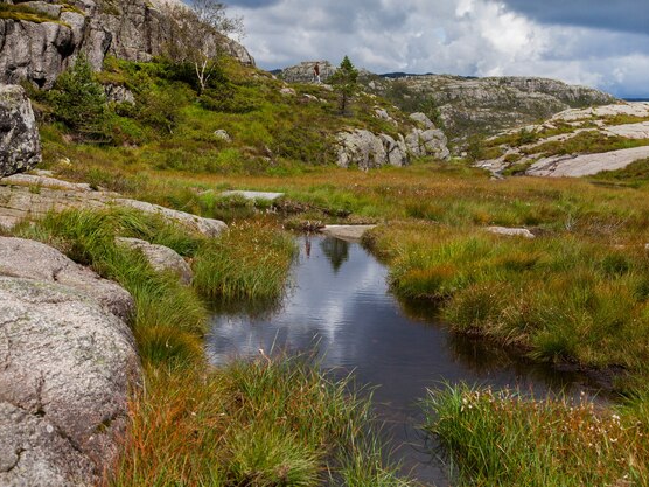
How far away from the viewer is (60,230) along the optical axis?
936 cm

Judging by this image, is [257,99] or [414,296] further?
[257,99]

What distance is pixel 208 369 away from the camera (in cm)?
694

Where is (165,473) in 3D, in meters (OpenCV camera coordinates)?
(-1.25, 1.80, 4.21)

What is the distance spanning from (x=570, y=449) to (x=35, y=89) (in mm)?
46211

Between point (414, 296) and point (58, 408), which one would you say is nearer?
point (58, 408)

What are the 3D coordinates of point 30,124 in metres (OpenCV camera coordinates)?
(-6.83, -2.77, 12.60)

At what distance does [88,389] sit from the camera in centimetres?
450

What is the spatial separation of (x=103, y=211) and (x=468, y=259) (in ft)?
27.2

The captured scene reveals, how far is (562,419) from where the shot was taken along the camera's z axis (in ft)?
17.5

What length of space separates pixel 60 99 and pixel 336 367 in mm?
39746

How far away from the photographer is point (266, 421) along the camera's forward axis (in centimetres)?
550

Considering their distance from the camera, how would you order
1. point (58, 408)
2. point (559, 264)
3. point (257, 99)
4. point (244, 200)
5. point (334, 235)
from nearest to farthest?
1. point (58, 408)
2. point (559, 264)
3. point (334, 235)
4. point (244, 200)
5. point (257, 99)

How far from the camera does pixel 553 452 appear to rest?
4918 mm

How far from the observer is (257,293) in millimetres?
12068

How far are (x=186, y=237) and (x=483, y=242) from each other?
7.65 m

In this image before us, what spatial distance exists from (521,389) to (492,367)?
2.92 ft

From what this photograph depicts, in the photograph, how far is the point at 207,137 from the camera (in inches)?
1898

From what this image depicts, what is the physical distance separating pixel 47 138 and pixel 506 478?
3706 centimetres

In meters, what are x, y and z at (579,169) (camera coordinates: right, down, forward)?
(24.84, -7.17, 51.27)

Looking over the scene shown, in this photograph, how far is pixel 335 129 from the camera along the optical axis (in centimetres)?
6130

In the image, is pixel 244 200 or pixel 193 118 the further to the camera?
pixel 193 118

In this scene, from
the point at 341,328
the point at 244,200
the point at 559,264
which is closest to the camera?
the point at 341,328
